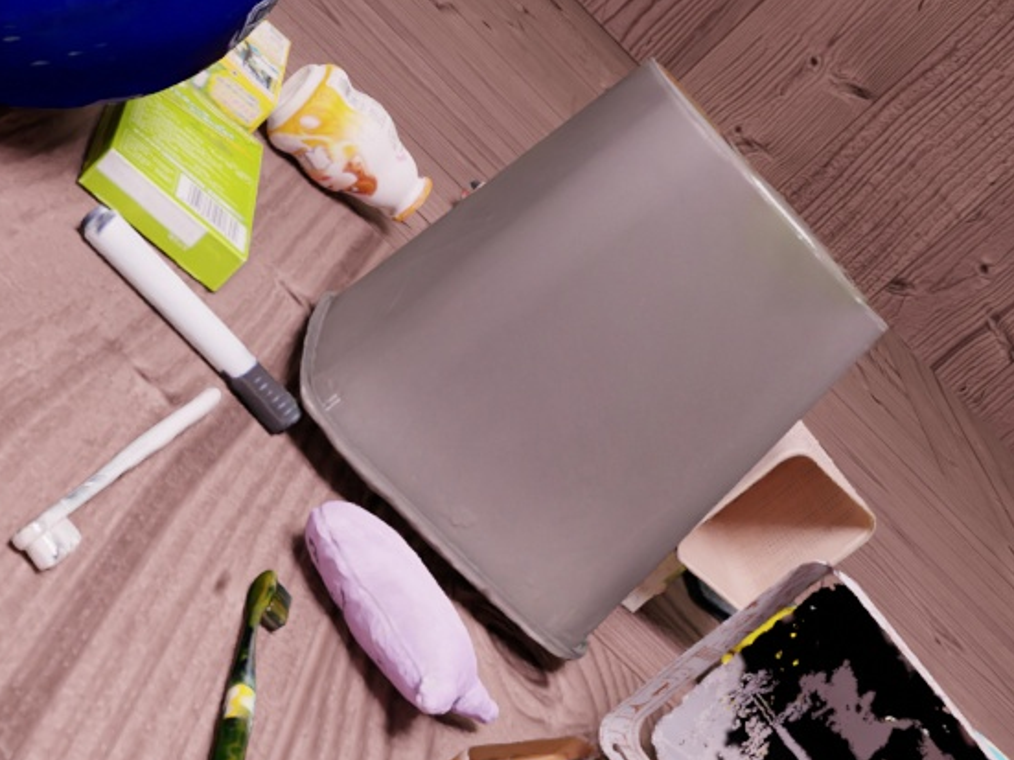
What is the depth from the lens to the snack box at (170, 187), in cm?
86.1
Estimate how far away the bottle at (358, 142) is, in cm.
105.0
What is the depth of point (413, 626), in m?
0.661
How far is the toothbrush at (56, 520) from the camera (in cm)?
62.9
